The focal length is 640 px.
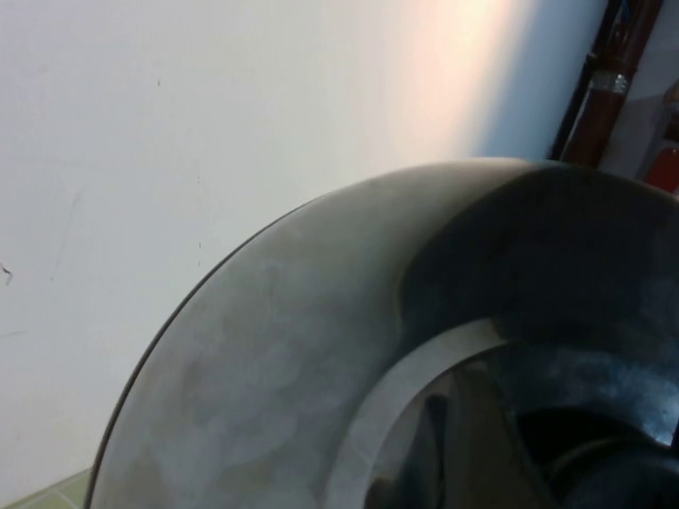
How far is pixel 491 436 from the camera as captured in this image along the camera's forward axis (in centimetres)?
8.8

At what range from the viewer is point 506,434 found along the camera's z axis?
0.290ft

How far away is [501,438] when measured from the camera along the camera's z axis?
0.285 ft

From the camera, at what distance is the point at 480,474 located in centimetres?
7.8

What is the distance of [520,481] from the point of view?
7.6cm

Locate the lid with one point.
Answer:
(276, 361)

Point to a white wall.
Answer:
(212,106)

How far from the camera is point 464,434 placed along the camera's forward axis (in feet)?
0.292
